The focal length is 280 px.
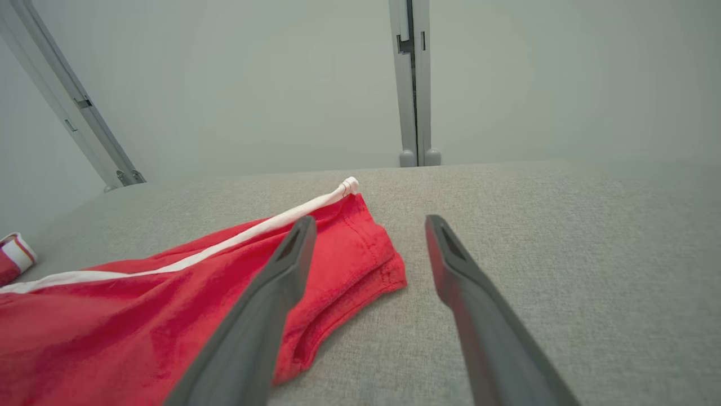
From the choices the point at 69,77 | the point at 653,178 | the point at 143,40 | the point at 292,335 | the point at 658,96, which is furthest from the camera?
the point at 69,77

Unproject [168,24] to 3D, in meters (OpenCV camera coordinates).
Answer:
(-0.475, -0.441, 0.665)

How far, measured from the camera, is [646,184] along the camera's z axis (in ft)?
0.900

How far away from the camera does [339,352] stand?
180mm

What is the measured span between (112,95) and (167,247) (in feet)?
2.747

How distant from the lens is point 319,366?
0.175 meters

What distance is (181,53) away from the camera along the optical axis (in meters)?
0.701

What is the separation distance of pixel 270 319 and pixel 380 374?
0.126 metres

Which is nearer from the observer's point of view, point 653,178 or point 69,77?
point 653,178

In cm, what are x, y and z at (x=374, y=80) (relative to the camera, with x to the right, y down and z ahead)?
(3.2, -28.3, 64.1)

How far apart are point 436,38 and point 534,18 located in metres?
0.178

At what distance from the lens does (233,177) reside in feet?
1.490

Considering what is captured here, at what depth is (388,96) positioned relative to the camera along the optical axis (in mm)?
654

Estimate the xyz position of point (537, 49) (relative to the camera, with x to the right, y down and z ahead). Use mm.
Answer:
(343, -299, 534)

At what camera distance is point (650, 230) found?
0.222 metres

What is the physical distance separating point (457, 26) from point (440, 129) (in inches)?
8.41

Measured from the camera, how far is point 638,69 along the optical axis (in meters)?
0.509

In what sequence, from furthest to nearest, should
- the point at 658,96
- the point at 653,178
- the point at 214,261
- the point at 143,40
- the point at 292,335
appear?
the point at 143,40
the point at 658,96
the point at 653,178
the point at 214,261
the point at 292,335

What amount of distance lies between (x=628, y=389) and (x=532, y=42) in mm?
596

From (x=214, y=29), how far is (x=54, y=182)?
0.610 m

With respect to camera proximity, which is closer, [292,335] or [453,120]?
[292,335]

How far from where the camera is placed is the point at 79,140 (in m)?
0.794
